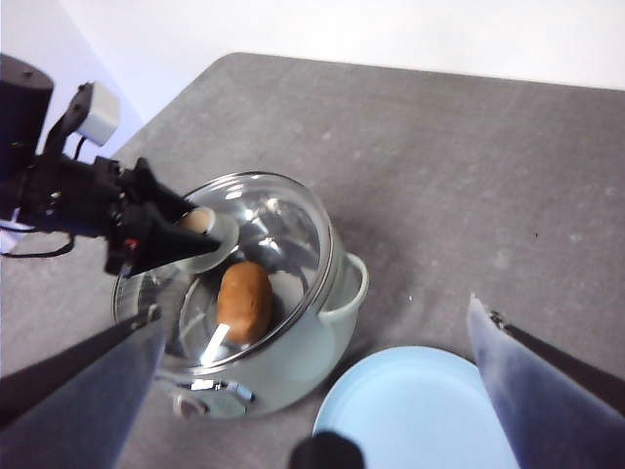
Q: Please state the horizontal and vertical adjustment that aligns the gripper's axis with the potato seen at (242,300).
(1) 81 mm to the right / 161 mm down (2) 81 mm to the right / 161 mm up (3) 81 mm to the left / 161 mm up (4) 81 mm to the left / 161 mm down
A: 4
